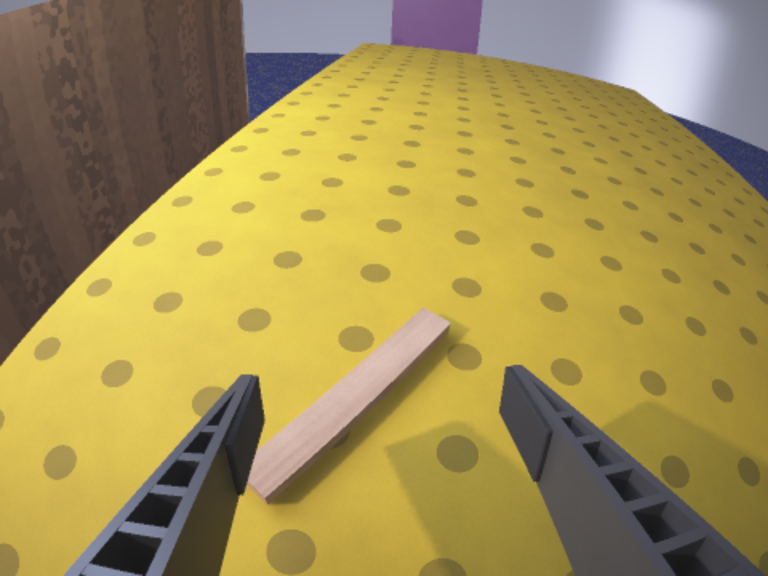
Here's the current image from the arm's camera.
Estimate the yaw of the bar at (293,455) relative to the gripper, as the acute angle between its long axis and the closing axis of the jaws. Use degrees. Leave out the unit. 48
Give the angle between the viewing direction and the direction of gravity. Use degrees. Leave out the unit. 50
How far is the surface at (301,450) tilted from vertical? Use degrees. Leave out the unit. 89
